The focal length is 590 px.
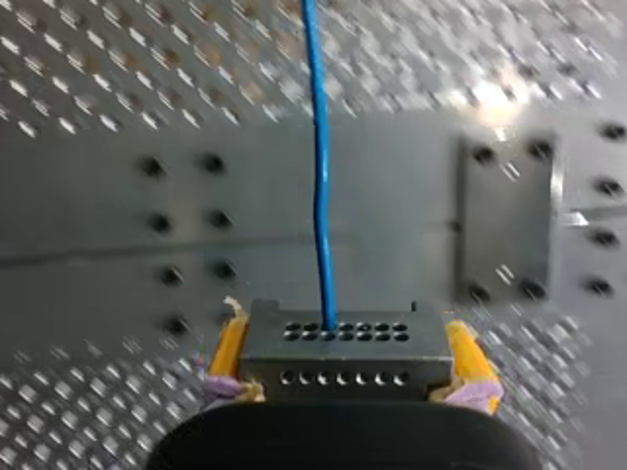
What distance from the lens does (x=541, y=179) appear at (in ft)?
1.016

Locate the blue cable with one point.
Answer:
(318, 147)

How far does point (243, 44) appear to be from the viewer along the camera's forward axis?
293 mm

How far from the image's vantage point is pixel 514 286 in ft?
1.074

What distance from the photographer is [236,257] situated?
0.322 m

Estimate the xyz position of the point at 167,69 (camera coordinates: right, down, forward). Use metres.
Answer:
(-0.071, -0.081, 0.295)

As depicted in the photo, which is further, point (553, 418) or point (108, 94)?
point (553, 418)

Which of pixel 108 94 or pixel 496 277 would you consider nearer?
pixel 108 94

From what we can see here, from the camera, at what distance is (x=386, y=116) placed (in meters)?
0.303

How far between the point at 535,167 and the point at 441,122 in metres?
0.056

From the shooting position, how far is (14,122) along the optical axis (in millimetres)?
300

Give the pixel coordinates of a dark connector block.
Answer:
[343,375]

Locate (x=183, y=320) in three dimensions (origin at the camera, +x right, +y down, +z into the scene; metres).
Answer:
(-0.072, 0.048, 0.331)

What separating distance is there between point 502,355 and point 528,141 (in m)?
0.126

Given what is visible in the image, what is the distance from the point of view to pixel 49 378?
0.338m

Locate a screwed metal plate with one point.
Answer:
(508, 222)

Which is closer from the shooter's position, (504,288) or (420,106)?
(420,106)

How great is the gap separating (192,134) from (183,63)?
3.4cm

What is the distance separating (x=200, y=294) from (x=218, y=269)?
1.8cm

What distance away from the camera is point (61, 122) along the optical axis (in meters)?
0.300
